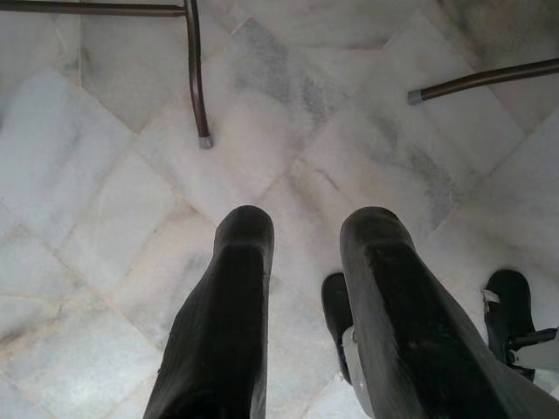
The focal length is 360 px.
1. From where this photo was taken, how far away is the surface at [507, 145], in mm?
Approx. 626mm
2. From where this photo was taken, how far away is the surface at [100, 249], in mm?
Approx. 662mm
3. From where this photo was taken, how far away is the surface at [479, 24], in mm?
Approx. 643mm
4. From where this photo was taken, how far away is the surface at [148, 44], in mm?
Approx. 686mm
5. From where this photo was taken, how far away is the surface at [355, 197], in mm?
Approx. 640mm
